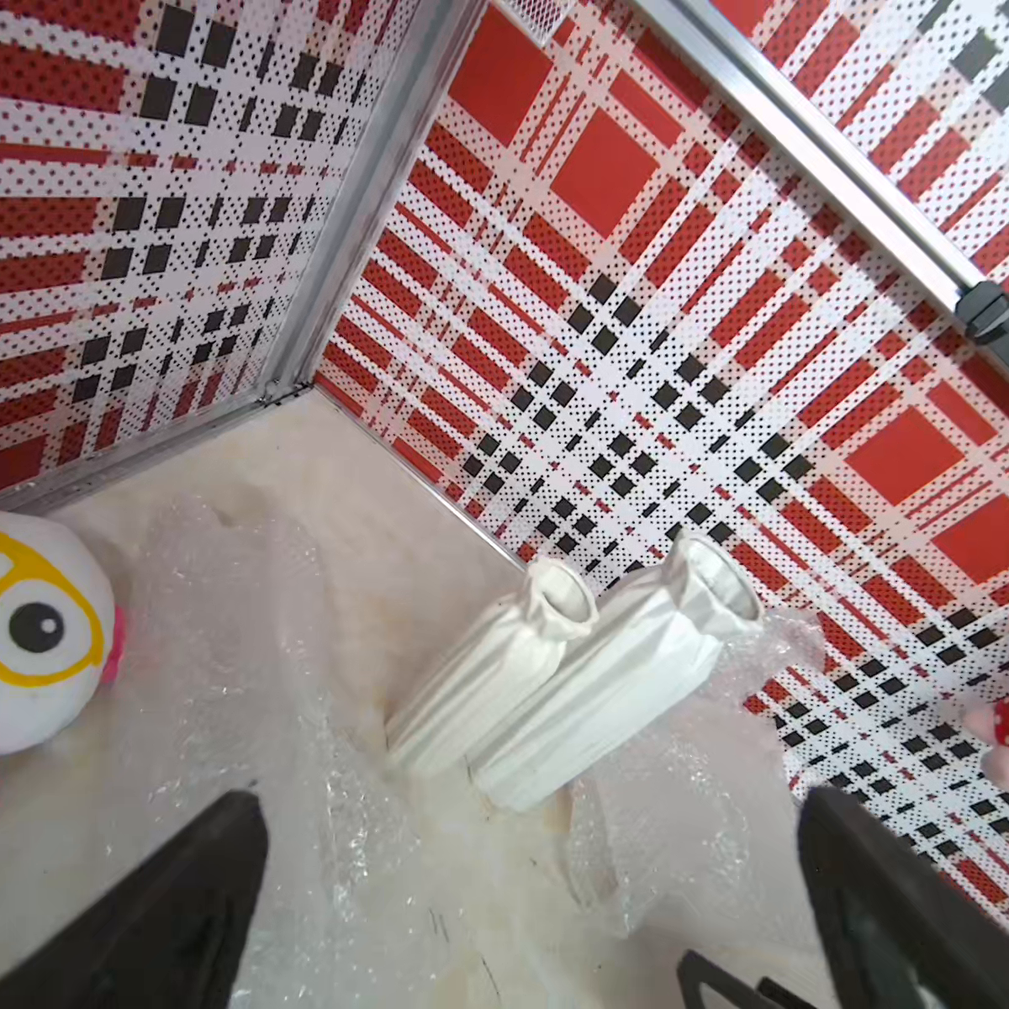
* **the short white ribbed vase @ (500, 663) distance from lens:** 33.4 centimeters
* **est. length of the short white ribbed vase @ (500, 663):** 18.4 centimeters
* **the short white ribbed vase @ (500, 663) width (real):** 5.1 centimeters
